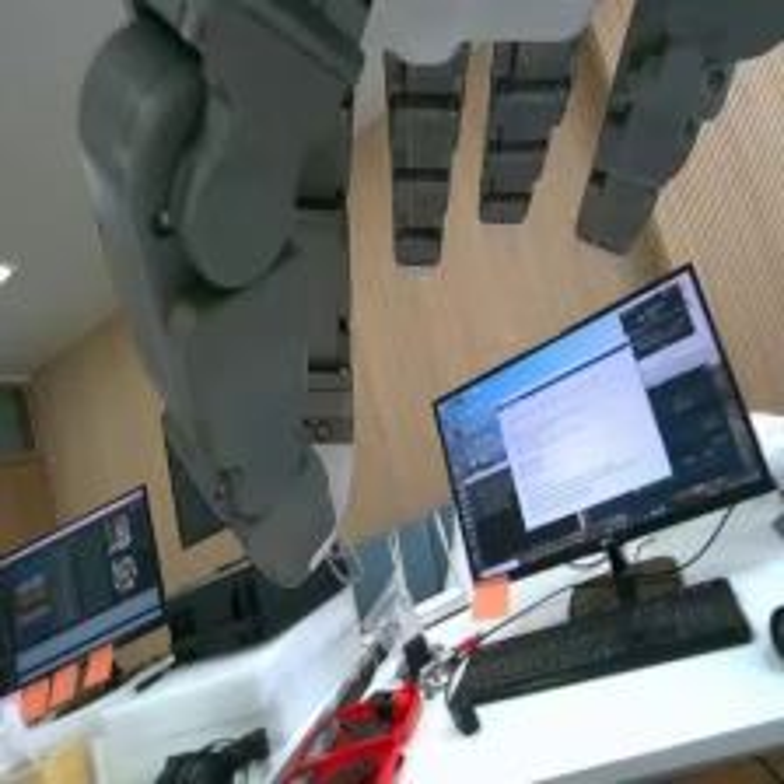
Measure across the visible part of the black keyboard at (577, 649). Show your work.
True span ≈ 43.6 cm
Edges: (456, 680), (737, 609)
Apparent span = √((737 − 456)² + (680 − 609)²) = 290 px
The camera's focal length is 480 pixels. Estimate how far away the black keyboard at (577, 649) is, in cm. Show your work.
Distance = focal length × true span / apparent span = 480 × 43.6 / 290 = 72.2 cm
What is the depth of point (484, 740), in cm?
67.3
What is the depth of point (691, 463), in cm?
83.3
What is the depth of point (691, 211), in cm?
217.8
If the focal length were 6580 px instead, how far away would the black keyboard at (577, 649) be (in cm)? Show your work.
Distance = focal length × true span / apparent span = 6580 × 43.6 / 290 = 989.3 cm
